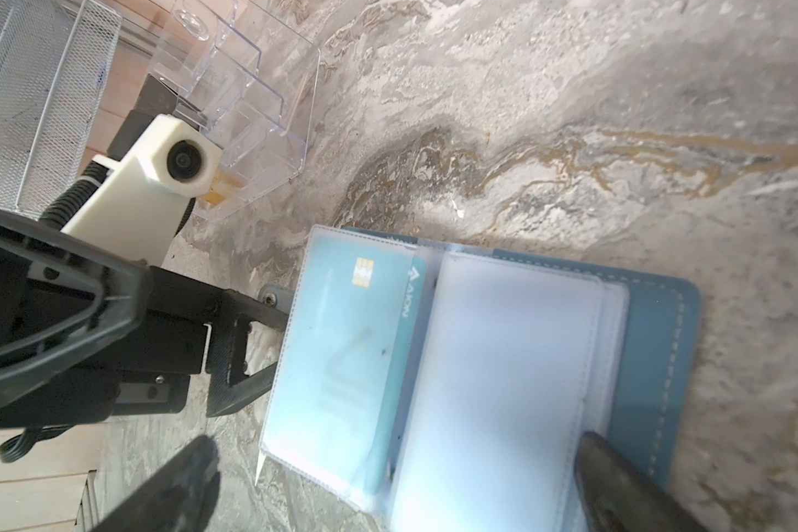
With the card holder at pixel 651,332 as the reference, the gold chip at pixel 364,270 lies to the left in the picture.
toward the pale blue-green card at pixel 344,356, the camera-relative depth direction for the card holder at pixel 651,332: farther
The gold chip at pixel 364,270 is the target; the vertical direction the pale blue-green card at pixel 344,356 needs to travel in the image is up.
Direction to move the gripper sideways, toward the pale blue-green card at pixel 344,356: left.
With the card holder at pixel 651,332 as reference, camera depth of the gold chip at pixel 364,270: farther.
